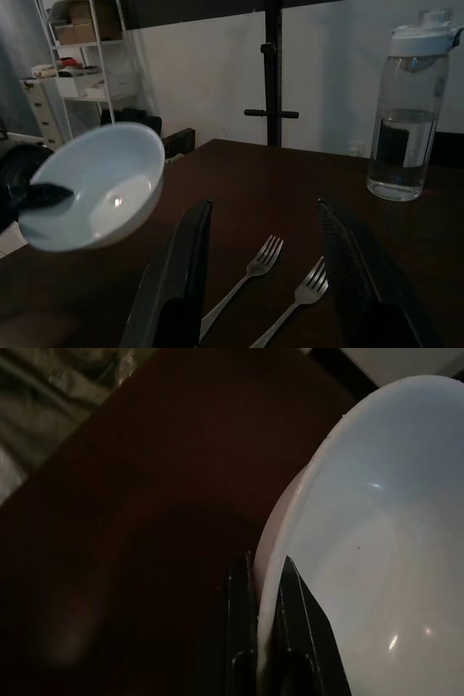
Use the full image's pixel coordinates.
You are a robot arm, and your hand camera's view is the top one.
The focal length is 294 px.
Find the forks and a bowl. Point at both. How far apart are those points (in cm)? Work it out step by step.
Forks: pixel (246, 275), depth ≈ 29.0 cm
Bowl: pixel (102, 185), depth ≈ 33.5 cm
Difference across the image ≈ 18.5 cm
Depth difference = 33.5 - 29.0 = 4.5 cm
Distance = sqrt(difference across the image^2 + depth difference^2) = sqrt(18.5^2 + 4.5^2) = 19.0 cm
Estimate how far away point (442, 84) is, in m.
0.302
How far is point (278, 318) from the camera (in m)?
0.243
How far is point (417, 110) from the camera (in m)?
0.316
